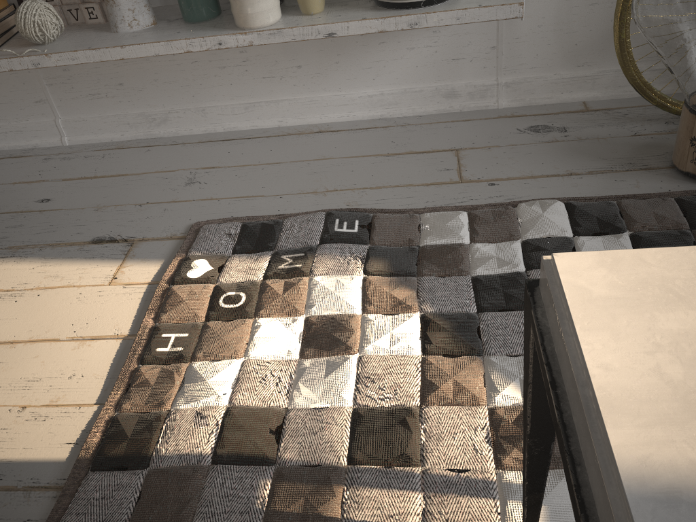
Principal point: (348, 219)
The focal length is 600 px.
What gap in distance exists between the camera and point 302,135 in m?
1.78

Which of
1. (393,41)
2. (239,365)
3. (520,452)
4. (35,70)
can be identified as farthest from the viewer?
(35,70)

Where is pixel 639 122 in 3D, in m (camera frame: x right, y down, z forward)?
(0.77, -0.26, 1.59)

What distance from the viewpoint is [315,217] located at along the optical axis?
4.59 ft

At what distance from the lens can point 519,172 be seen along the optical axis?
1.48 meters

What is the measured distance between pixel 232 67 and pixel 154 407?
1.07 m

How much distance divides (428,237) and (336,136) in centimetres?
57

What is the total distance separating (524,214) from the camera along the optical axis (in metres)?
1.31

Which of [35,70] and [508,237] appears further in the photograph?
[35,70]

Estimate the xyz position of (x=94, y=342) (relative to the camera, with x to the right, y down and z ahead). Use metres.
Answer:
(-0.51, 0.24, 1.20)

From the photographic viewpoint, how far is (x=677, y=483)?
32 centimetres

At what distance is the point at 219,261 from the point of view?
4.32 ft

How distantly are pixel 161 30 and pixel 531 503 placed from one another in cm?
131

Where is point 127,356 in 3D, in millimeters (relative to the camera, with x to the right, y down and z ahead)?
(-419, 259, 1142)

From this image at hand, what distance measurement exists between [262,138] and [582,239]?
0.97 metres

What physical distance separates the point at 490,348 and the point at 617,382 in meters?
0.67

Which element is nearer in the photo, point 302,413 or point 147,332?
point 302,413

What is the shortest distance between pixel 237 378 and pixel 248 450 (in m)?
0.15

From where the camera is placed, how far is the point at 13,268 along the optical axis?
1436 millimetres

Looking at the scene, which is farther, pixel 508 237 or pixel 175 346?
pixel 508 237

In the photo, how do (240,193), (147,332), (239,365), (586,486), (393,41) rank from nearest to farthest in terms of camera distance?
(586,486)
(239,365)
(147,332)
(240,193)
(393,41)

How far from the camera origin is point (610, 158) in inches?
58.1

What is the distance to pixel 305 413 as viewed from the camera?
0.98 m
